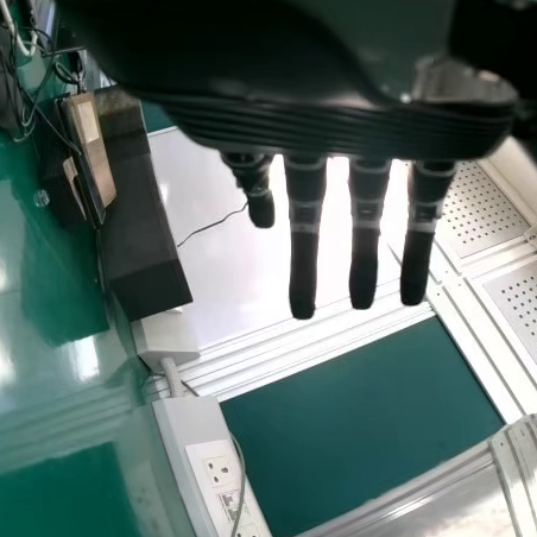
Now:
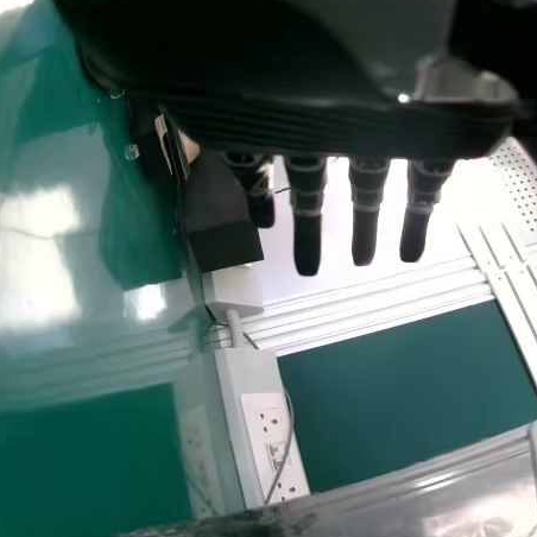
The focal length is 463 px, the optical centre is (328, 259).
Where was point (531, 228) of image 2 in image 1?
[463, 241]
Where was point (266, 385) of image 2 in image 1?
[212, 433]
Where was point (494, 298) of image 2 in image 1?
[435, 314]
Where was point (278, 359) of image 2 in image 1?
[221, 404]
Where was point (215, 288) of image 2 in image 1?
[146, 336]
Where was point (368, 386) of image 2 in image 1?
[318, 421]
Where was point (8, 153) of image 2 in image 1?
out of view
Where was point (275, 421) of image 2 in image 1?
[225, 469]
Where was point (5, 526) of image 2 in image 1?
out of view
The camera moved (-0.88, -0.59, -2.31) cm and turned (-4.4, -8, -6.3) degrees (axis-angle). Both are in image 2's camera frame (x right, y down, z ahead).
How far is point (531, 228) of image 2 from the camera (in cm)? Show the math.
Same point in image 1: (463, 241)
Lens distortion: too large to triangulate
Depth by eye ≈ 97.6 cm
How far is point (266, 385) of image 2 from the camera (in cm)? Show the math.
Same point in image 1: (212, 433)
Lens distortion: too large to triangulate
Depth by eye ≈ 72.0 cm
